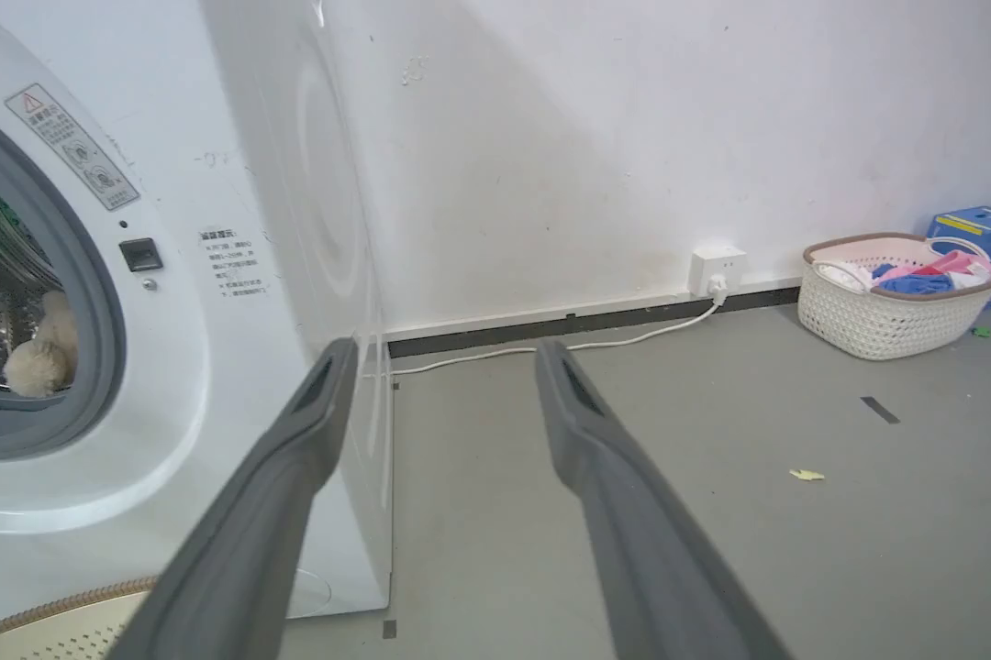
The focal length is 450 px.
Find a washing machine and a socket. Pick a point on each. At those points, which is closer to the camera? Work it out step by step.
Washing machine: at (102, 154), depth ≈ 27.2 cm
Socket: at (722, 259), depth ≈ 91.7 cm
Comparison: 27.2 < 91.7
Closer: washing machine
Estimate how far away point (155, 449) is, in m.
0.396
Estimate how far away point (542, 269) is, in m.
0.917
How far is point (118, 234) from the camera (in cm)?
29.9
